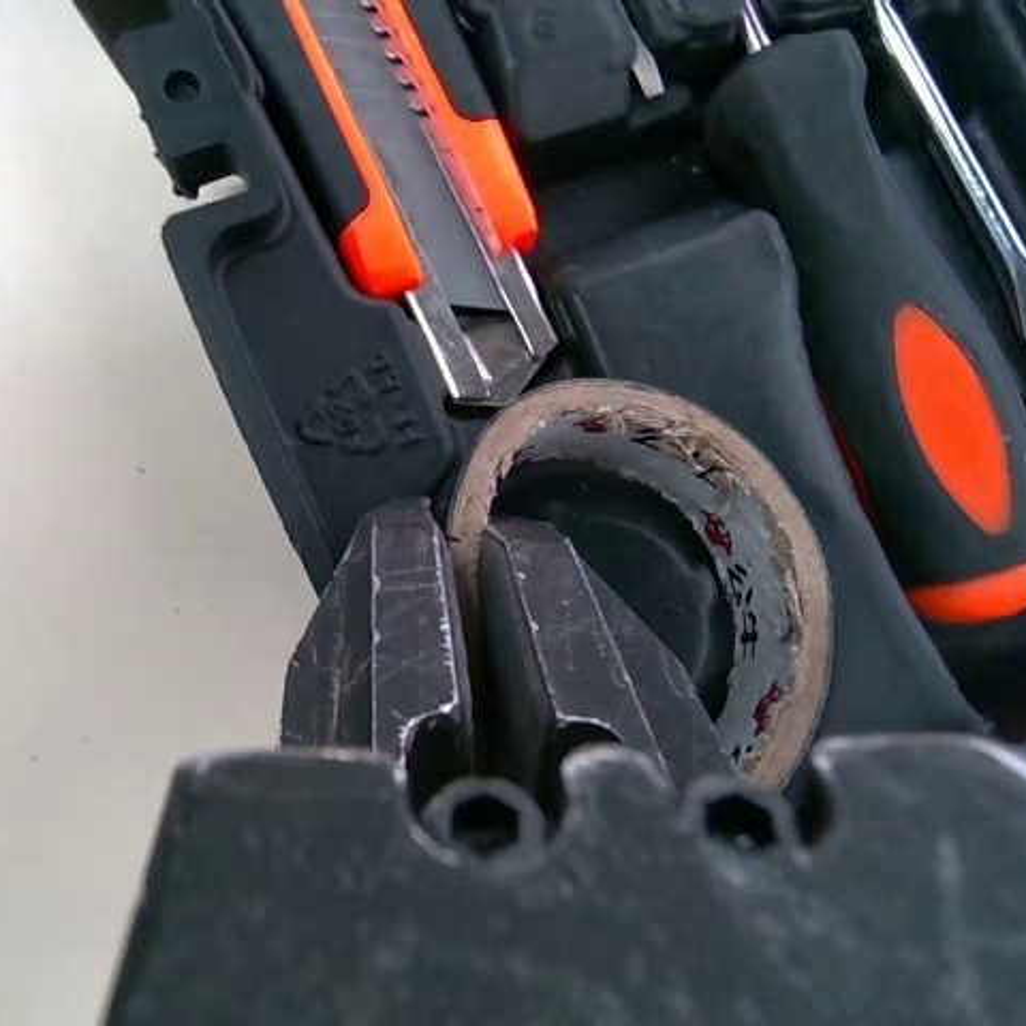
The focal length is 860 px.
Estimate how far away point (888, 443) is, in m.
0.126
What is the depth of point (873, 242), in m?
0.129
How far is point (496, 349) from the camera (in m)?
0.124
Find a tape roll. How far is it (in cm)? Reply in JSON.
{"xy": [638, 432], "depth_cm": 10.9}
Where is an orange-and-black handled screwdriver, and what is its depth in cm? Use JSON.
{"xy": [907, 362], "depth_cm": 12.6}
